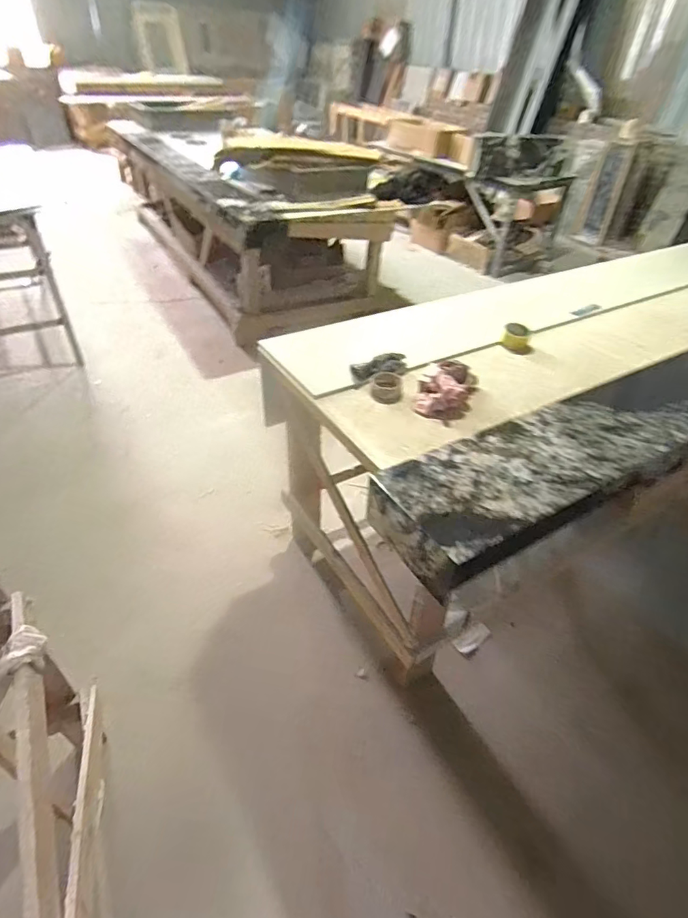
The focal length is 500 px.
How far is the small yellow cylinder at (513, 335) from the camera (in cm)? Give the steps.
Endpoints: (501, 337), (530, 337)
Physical size ≈ 8.8 cm
Size in the image = 530 - 501 = 29 px
Distance from the camera = focal length × physical size / size in the image = 500 × 8.8 / 29 = 151.7 cm
